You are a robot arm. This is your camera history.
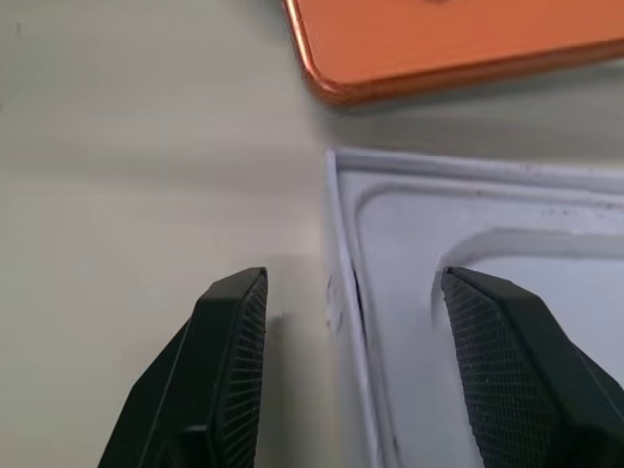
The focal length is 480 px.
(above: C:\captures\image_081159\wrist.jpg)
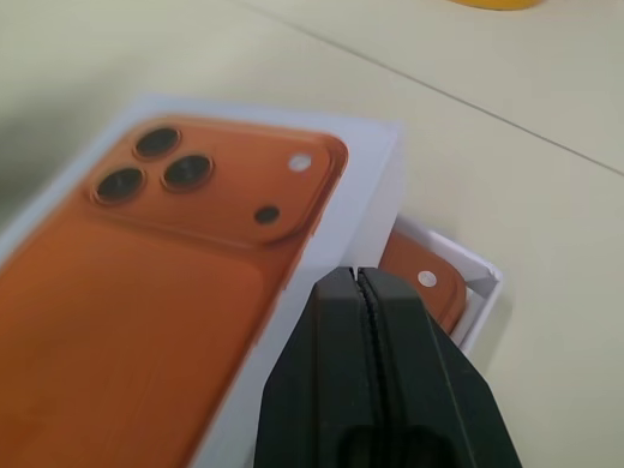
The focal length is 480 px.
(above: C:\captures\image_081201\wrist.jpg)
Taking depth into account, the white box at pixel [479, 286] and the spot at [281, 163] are 3.5 inches apart.
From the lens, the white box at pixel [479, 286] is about 6.8 inches away.
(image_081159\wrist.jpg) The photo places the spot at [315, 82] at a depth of 4.9 inches.
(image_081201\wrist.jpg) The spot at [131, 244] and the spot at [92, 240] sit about 0.5 inches from each other.
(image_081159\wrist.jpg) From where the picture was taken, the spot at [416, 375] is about 3.8 inches away.
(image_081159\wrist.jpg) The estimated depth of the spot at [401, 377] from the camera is 3.8 inches.
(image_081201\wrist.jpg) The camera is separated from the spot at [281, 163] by 5.2 inches.
